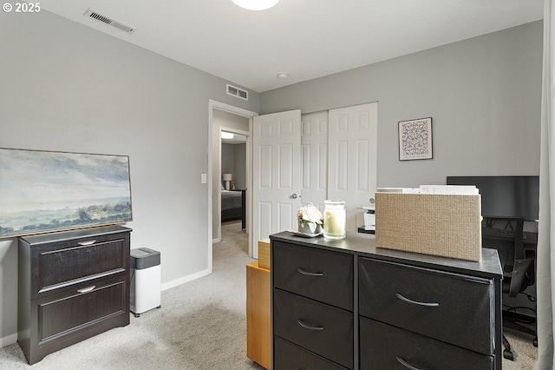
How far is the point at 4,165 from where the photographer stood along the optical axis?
2029 millimetres

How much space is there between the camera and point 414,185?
10.0 ft

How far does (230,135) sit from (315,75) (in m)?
4.19

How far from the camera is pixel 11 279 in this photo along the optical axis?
2.10m

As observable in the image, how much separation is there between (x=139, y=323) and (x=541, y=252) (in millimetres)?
2887

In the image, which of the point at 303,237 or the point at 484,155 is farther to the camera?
the point at 484,155

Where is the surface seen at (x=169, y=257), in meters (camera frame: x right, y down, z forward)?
(-1.22, 0.82, 3.19)

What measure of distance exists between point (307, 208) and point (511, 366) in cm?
176

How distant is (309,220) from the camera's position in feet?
4.81

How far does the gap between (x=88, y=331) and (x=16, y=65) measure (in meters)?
2.07

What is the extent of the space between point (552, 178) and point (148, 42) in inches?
131

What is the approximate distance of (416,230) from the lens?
1.15 meters

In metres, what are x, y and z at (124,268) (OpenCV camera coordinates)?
(-1.28, 0.70, 2.36)

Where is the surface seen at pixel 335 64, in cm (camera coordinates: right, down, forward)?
(69, -143, 335)

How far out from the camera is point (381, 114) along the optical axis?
3.28 m

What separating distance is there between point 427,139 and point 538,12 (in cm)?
127

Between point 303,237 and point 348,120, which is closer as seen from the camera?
point 303,237

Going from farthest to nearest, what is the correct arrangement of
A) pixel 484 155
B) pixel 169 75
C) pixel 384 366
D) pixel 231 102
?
pixel 231 102, pixel 169 75, pixel 484 155, pixel 384 366

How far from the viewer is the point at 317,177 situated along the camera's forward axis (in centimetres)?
385

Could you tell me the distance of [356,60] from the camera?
3.23 m

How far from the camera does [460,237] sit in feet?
3.45

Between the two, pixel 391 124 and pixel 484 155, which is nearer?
pixel 484 155

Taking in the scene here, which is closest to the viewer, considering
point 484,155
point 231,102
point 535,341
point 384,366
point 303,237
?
point 384,366
